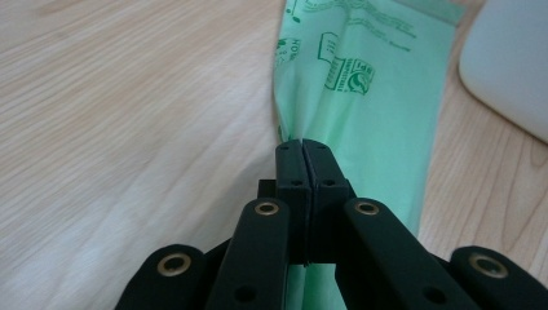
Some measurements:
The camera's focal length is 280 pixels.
The real-world distance between the spot at (111,168) and the white bin near (511,66) is approximately 18.5 cm.
Comparing how far the spot at (93,293) and the white bin near (511,66) are from the camera, the farther is the white bin near (511,66).
The Euclidean distance from the spot at (113,34) to the green printed bag near (362,109) measures 12.1 cm.
